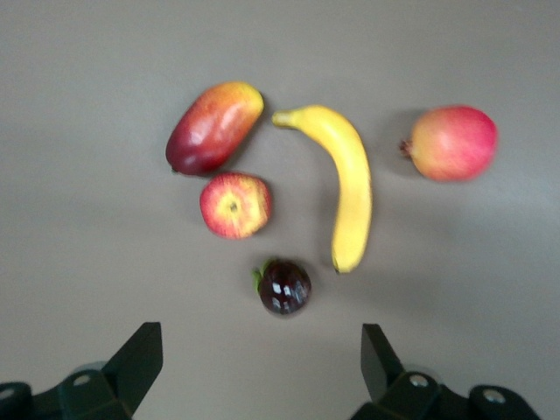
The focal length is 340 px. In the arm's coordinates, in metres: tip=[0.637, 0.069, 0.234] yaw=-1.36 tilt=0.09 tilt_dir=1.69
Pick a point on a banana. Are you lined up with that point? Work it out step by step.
Banana: pixel (327, 127)
Going straight down, the gripper lands at: (291, 249)
Gap right in the image ≈ 0.042 m
Gap up in the image ≈ 0.134 m
Image right, in the arm's axes = (cos(yaw), sin(yaw)) = (cos(-1.36), sin(-1.36)) = (0.209, -0.978)
Image up, in the arm's axes = (-sin(yaw), cos(yaw)) = (0.978, 0.209)
Move = gap right × image right + gap up × image up = 0.042 × (0.209, -0.978) + 0.134 × (0.978, 0.209) = (0.140, -0.013) m
Target = tip + move = (0.637, 0.069) + (0.140, -0.013) = (0.777, 0.056) m
Distance to move = √(0.140² + (-0.013)²) = 0.141 m
Lined up (within 0.02 m)? 0.141 ≥ 0.02, so no
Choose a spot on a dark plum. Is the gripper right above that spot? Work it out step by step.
Dark plum: pixel (283, 283)
Going straight down, the gripper lands at: (291, 249)
Gap right in the image ≈ -0.007 m
Gap up in the image ≈ -0.028 m
Image right, in the arm's axes = (cos(yaw), sin(yaw)) = (cos(-1.36), sin(-1.36)) = (0.209, -0.978)
Image up, in the arm's axes = (-sin(yaw), cos(yaw)) = (0.978, 0.209)
Move = gap right × image right + gap up × image up = -0.007 × (0.209, -0.978) + (-0.028) × (0.978, 0.209) = (-0.029, 0.001) m
Target = tip + move = (0.637, 0.069) + (-0.029, 0.001) = (0.608, 0.070) m
Distance to move = √((-0.029)² + 0.001²) = 0.029 m
Lined up (within 0.02 m)? 0.029 ≥ 0.02, so no
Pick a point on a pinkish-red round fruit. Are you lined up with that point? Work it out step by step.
Pinkish-red round fruit: pixel (451, 144)
Going straight down, the gripper lands at: (291, 249)
Gap right in the image ≈ 0.153 m
Gap up in the image ≈ 0.109 m
Image right, in the arm's axes = (cos(yaw), sin(yaw)) = (cos(-1.36), sin(-1.36)) = (0.209, -0.978)
Image up, in the arm's axes = (-sin(yaw), cos(yaw)) = (0.978, 0.209)
Move = gap right × image right + gap up × image up = 0.153 × (0.209, -0.978) + 0.109 × (0.978, 0.209) = (0.139, -0.127) m
Target = tip + move = (0.637, 0.069) + (0.139, -0.127) = (0.776, -0.058) m
Distance to move = √(0.139² + (-0.127)²) = 0.188 m
Lined up (within 0.02 m)? 0.188 ≥ 0.02, so no
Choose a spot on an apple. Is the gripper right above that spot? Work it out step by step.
Apple: pixel (236, 203)
Going straight down, the gripper lands at: (291, 249)
Gap right in the image ≈ -0.050 m
Gap up in the image ≈ 0.059 m
Image right, in the arm's axes = (cos(yaw), sin(yaw)) = (cos(-1.36), sin(-1.36)) = (0.209, -0.978)
Image up, in the arm's axes = (-sin(yaw), cos(yaw)) = (0.978, 0.209)
Move = gap right × image right + gap up × image up = -0.050 × (0.209, -0.978) + 0.059 × (0.978, 0.209) = (0.047, 0.061) m
Target = tip + move = (0.637, 0.069) + (0.047, 0.061) = (0.684, 0.130) m
Distance to move = √(0.047² + 0.061²) = 0.077 m
Lined up (within 0.02 m)? 0.077 ≥ 0.02, so no
